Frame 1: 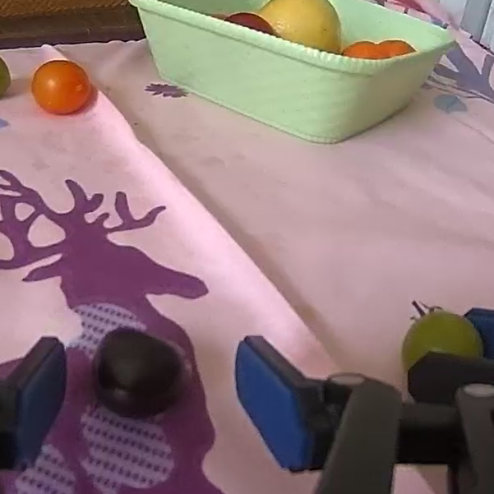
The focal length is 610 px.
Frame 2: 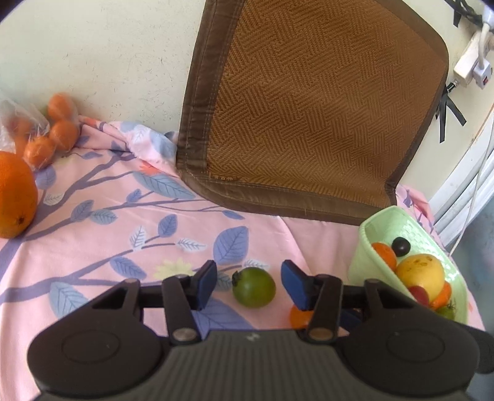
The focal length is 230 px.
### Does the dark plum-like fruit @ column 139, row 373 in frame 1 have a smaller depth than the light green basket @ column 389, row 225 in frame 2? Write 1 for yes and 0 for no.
1

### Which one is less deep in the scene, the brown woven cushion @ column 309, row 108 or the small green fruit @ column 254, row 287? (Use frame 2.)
small green fruit

